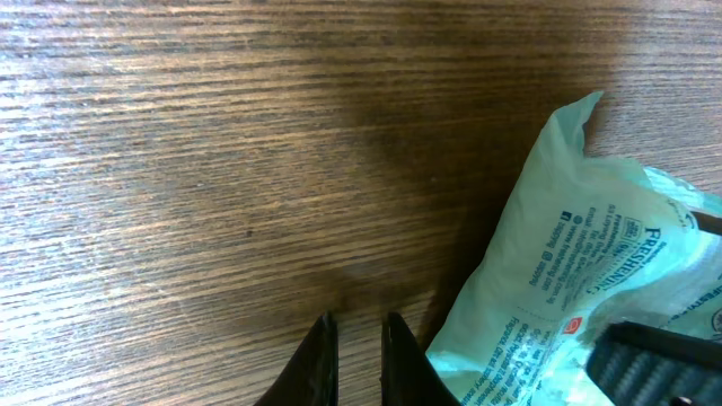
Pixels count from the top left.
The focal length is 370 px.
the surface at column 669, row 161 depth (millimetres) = 121
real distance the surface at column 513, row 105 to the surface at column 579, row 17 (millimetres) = 27
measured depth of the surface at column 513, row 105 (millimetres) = 93
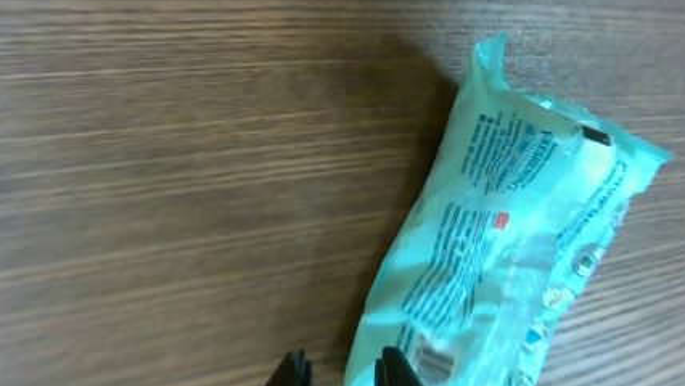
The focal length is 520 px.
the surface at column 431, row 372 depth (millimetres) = 163
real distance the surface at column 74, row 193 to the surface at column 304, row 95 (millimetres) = 67
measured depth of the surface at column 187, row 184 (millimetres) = 145
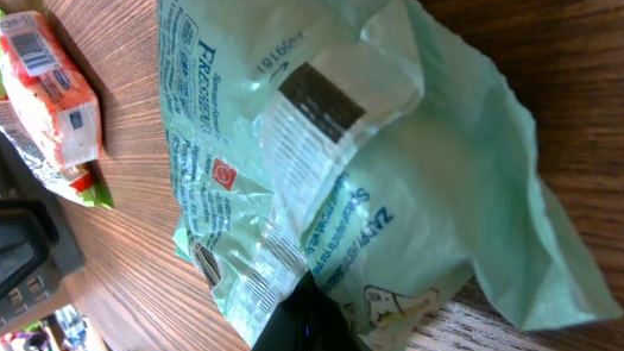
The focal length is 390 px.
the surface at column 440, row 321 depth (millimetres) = 92
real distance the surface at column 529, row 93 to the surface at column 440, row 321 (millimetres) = 58
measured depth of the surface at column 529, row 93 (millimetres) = 60
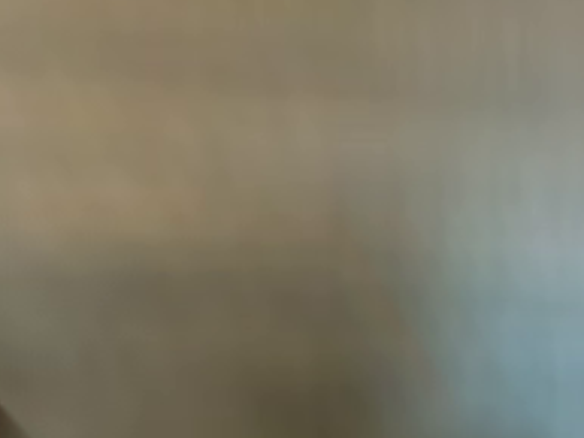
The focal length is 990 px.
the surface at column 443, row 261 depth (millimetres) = 287
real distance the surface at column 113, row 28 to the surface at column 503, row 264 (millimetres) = 130
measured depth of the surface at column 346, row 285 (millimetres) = 275
